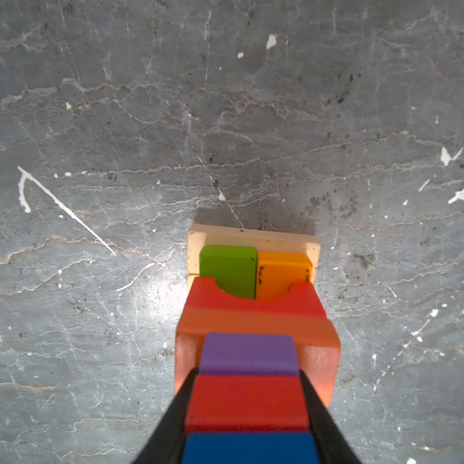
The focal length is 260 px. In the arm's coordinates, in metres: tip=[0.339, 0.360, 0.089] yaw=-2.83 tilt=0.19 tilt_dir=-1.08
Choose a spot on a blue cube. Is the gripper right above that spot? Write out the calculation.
Blue cube: pixel (248, 447)
Going straight down, the gripper lands at: (249, 281)
Gap right in the image ~ 0.002 m
Gap up in the image ~ 0.012 m, after correcting for the viewing angle (in raw pixels, the point is below the landing spot)
Image right, in the arm's axes = (cos(yaw), sin(yaw)) = (cos(-2.83), sin(-2.83)) = (-0.952, -0.307)
Image up, in the arm's axes = (-sin(yaw), cos(yaw)) = (0.307, -0.952)
Move = gap right * image right + gap up * image up = 0.002 * (-0.952, -0.307) + 0.012 * (0.307, -0.952) = (0.002, -0.012) m
Target = tip + move = (0.339, 0.360) + (0.002, -0.012) = (0.341, 0.348) m
Length of the move = sqrt(0.002**2 + (-0.012)**2) = 0.012 m
Lined up (within 0.02 m)? 0.012 < 0.02, so yes
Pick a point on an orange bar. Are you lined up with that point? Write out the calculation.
Orange bar: pixel (282, 273)
Going straight down, the gripper lands at: (249, 281)
Gap right in the image ~ 0.018 m
Gap up in the image ~ 0.019 m
Image right, in the arm's axes = (cos(yaw), sin(yaw)) = (cos(-2.83), sin(-2.83)) = (-0.952, -0.307)
Image up, in the arm's axes = (-sin(yaw), cos(yaw)) = (0.307, -0.952)
Move = gap right * image right + gap up * image up = 0.018 * (-0.952, -0.307) + 0.019 * (0.307, -0.952) = (-0.011, -0.024) m
Target = tip + move = (0.339, 0.360) + (-0.011, -0.024) = (0.328, 0.336) m
Length of the move = sqrt((-0.011)**2 + (-0.024)**2) = 0.026 m
Lined up (within 0.02 m)? 0.026 >= 0.02, so no
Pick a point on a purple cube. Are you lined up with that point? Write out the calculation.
Purple cube: pixel (248, 353)
Going straight down, the gripper lands at: (249, 281)
Gap right in the image ~ 0.001 m
Gap up in the image ~ 0.017 m, after correcting for the viewing angle (in raw pixels, the point is below the landing spot)
Image right, in the arm's axes = (cos(yaw), sin(yaw)) = (cos(-2.83), sin(-2.83)) = (-0.952, -0.307)
Image up, in the arm's axes = (-sin(yaw), cos(yaw)) = (0.307, -0.952)
Move = gap right * image right + gap up * image up = 0.001 * (-0.952, -0.307) + 0.017 * (0.307, -0.952) = (0.004, -0.016) m
Target = tip + move = (0.339, 0.360) + (0.004, -0.016) = (0.343, 0.344) m
Length of the move = sqrt(0.004**2 + (-0.016)**2) = 0.016 m
Lined up (within 0.02 m)? 0.016 < 0.02, so yes
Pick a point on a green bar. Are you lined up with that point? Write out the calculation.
Green bar: pixel (228, 267)
Going straight down, the gripper lands at: (249, 281)
Gap right in the image ~ -0.010 m
Gap up in the image ~ 0.023 m
Image right, in the arm's axes = (cos(yaw), sin(yaw)) = (cos(-2.83), sin(-2.83)) = (-0.952, -0.307)
Image up, in the arm's axes = (-sin(yaw), cos(yaw)) = (0.307, -0.952)
Move = gap right * image right + gap up * image up = -0.010 * (-0.952, -0.307) + 0.023 * (0.307, -0.952) = (0.017, -0.019) m
Target = tip + move = (0.339, 0.360) + (0.017, -0.019) = (0.356, 0.341) m
Length of the move = sqrt(0.017**2 + (-0.019)**2) = 0.025 m
Lined up (within 0.02 m)? 0.025 >= 0.02, so no
